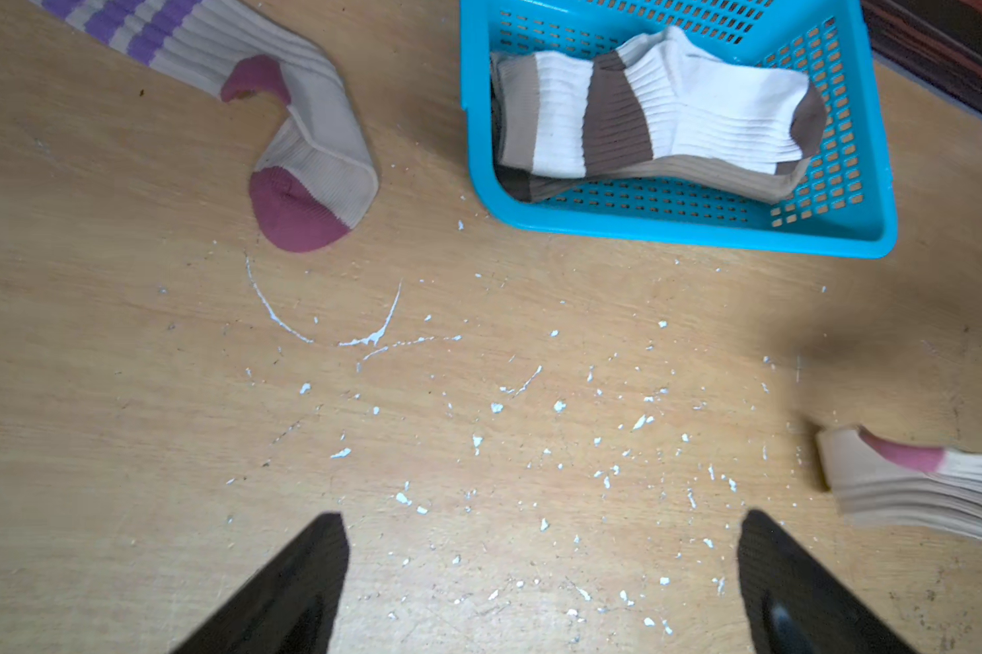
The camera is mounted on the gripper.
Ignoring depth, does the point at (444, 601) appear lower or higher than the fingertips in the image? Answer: lower
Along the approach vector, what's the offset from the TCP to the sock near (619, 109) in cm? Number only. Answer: 30.2
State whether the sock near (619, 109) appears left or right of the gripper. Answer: right
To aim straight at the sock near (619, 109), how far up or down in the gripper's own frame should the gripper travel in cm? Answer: 4.2 up
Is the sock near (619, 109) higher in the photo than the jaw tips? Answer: yes
